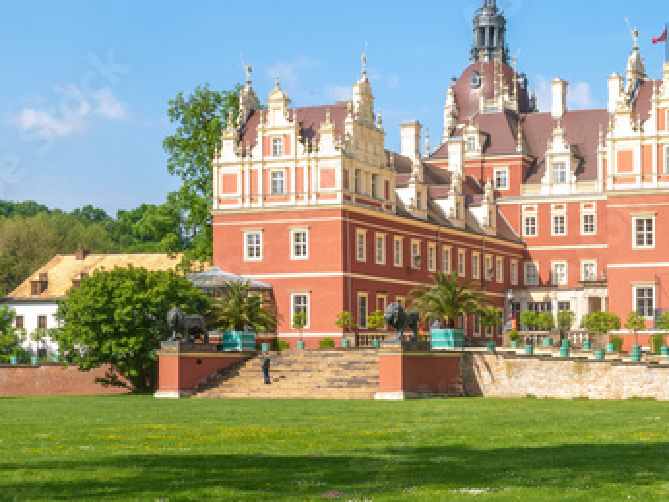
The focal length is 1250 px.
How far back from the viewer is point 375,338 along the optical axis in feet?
187

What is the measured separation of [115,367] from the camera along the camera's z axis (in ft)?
158

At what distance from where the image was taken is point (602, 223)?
74045mm

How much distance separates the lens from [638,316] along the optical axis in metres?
59.0

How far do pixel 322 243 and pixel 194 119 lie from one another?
15.2m

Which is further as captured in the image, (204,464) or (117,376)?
(117,376)

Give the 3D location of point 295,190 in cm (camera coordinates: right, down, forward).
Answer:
(-181, -296, 6137)

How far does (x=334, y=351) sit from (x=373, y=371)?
3.51 metres

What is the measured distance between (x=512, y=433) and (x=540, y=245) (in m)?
53.2

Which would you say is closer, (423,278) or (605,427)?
(605,427)

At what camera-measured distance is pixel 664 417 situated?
30107mm

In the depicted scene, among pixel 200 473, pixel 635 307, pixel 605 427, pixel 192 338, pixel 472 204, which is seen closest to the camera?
pixel 200 473

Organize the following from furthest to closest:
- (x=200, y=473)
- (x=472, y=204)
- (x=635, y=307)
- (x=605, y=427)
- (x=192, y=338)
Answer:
(x=472, y=204) > (x=635, y=307) > (x=192, y=338) > (x=605, y=427) > (x=200, y=473)

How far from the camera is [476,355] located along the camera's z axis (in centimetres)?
4780

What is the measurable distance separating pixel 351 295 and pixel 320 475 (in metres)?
44.6

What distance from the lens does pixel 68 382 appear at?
49957 millimetres

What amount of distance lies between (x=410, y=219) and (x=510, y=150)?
14578 mm

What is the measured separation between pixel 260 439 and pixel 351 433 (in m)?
2.32

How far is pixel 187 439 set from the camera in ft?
70.5

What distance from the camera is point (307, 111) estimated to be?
211 feet

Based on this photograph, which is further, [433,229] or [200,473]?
[433,229]

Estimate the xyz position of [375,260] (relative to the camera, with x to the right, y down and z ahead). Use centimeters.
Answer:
(211, 47, 6243)

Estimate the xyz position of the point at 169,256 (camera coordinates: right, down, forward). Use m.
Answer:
(-10.35, 0.33, 80.68)
